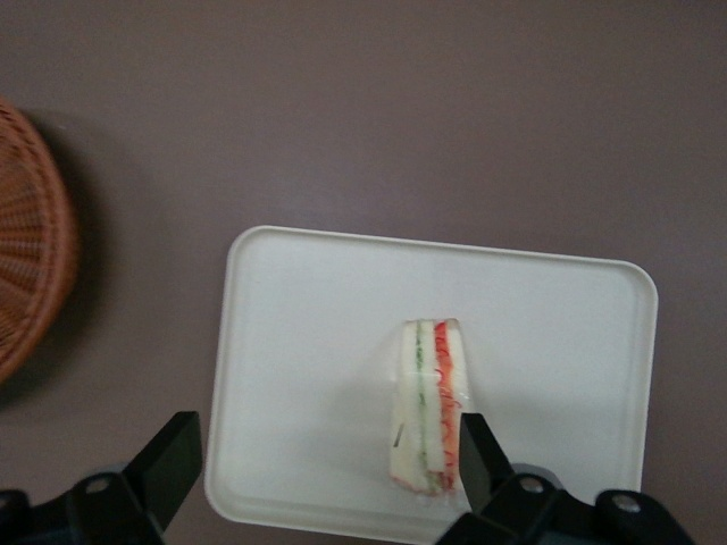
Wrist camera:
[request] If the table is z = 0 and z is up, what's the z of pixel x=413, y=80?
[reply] about 0.0cm
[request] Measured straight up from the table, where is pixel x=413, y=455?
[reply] about 5.8cm
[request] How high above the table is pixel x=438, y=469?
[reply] about 7.6cm
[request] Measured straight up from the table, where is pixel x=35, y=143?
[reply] about 5.5cm
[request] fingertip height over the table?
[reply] about 23.3cm
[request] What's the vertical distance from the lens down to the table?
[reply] about 39.7cm
